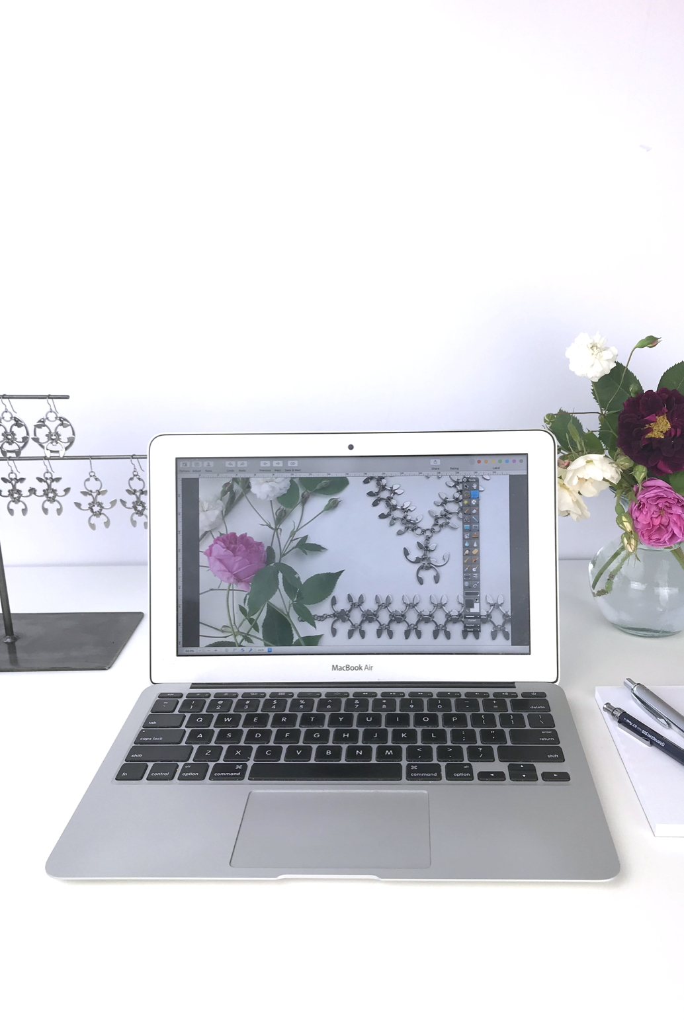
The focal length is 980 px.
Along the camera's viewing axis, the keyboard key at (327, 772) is 58 cm out.
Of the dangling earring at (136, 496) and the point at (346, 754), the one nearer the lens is the point at (346, 754).
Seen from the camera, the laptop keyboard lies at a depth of 61 cm.
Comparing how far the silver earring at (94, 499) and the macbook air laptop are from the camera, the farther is the silver earring.
